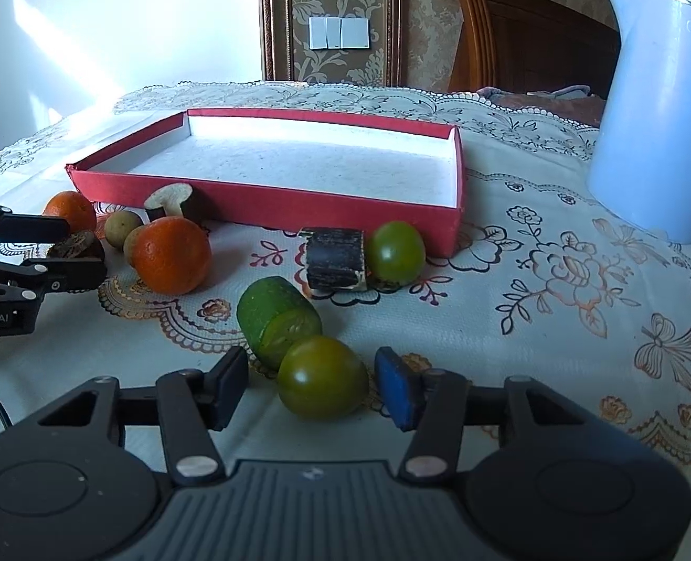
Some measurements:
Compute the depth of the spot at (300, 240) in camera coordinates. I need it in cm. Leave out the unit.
25.1
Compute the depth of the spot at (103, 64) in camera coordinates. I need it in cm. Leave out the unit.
74.1
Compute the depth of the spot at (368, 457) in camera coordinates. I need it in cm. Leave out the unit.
13.7
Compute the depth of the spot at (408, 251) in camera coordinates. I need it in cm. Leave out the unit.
20.2
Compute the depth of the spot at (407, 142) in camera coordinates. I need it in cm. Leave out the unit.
37.3
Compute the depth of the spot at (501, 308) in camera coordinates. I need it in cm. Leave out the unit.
20.4
